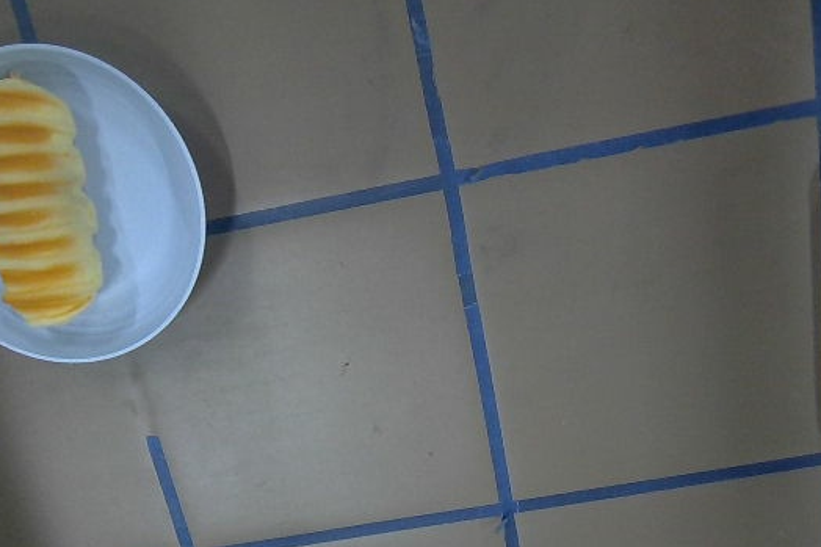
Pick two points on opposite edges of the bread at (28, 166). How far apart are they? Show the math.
Actual size ≈ 15.1 cm
Endpoints: (11, 77), (59, 323)
Apparent size = sqrt((59 - 11)^2 + (323 - 77)^2) = 251 px
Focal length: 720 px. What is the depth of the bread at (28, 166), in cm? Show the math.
Distance = focal length * actual size / apparent size = 720 * 15.1 / 251 = 43.3 cm
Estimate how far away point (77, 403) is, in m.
0.526
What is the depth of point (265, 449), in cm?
53.1
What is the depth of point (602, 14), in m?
0.441
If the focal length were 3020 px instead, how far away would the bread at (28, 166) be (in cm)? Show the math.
Distance = focal length * actual size / apparent size = 3020 * 15.1 / 251 = 181.7 cm
